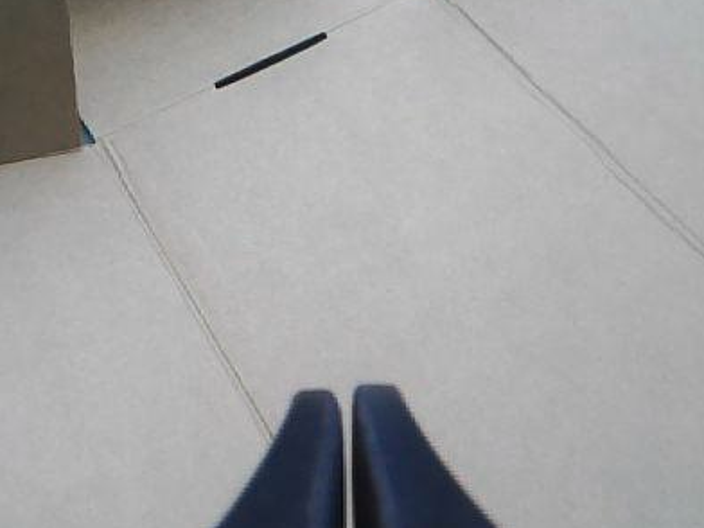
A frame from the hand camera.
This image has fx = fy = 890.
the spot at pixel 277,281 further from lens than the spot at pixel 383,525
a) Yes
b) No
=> a) Yes
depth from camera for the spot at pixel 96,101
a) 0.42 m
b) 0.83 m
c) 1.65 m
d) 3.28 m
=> a) 0.42 m
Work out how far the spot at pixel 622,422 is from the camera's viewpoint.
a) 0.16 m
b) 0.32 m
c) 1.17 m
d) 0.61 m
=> b) 0.32 m
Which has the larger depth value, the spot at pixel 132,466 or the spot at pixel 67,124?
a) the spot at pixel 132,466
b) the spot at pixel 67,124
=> b) the spot at pixel 67,124
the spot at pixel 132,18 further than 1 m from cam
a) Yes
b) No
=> b) No
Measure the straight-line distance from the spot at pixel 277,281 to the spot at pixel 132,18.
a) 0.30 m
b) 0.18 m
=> b) 0.18 m
